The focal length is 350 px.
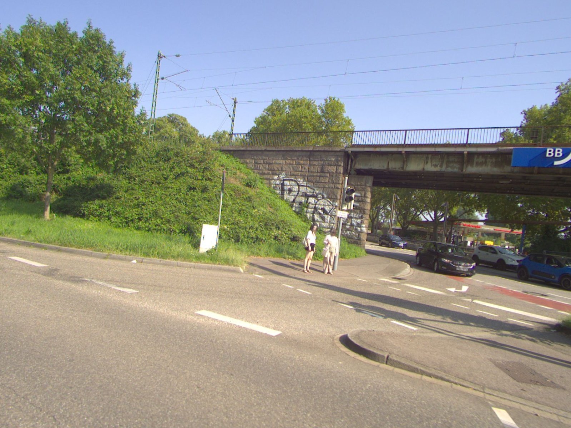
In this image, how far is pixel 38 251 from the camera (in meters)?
10.3

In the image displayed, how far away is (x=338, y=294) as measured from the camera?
9.09 m

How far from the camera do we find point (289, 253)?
15576mm

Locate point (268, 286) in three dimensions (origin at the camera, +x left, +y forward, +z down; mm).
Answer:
(438, 8979, 1794)

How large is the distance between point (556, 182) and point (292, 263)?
52.4 feet

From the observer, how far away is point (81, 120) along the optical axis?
13.5 metres

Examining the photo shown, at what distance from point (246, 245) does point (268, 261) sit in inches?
93.4

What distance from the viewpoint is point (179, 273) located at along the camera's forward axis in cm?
935

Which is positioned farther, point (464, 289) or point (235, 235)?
point (235, 235)

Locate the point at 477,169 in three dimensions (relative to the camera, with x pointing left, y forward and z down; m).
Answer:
(-10.60, 20.06, -2.35)

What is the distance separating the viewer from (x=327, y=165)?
23.1 meters

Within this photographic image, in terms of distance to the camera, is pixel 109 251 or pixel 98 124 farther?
pixel 98 124

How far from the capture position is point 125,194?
18.2 m

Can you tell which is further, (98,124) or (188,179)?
(188,179)

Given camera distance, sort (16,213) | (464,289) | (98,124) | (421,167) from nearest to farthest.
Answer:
(464,289) < (98,124) < (16,213) < (421,167)

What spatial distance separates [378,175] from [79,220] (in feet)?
59.7

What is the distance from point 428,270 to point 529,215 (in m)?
59.5

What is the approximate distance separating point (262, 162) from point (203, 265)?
51.9 feet

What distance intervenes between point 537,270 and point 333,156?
12.4 m

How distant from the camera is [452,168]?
2063 cm

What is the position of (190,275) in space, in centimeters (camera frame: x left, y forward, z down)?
(251, 913, 156)

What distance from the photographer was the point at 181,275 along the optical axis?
8937 millimetres

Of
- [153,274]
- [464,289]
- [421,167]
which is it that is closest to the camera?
[153,274]
